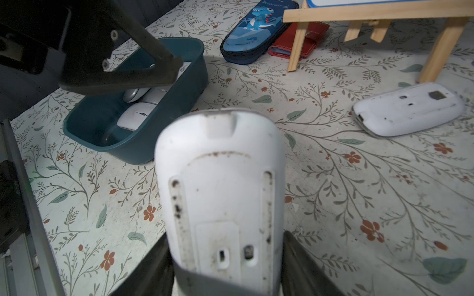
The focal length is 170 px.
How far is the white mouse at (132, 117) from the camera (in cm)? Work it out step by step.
Real span ≈ 5.6 cm
Edges: (124, 128), (145, 102)
Apparent span = √((145 − 124)² + (128 − 102)²) = 33 px
Distance from the camera = focal length × real span / apparent span = 170 × 5.6 / 33 = 28.8 cm
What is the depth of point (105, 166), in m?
0.282
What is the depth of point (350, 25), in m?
0.235
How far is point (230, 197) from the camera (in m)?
0.060
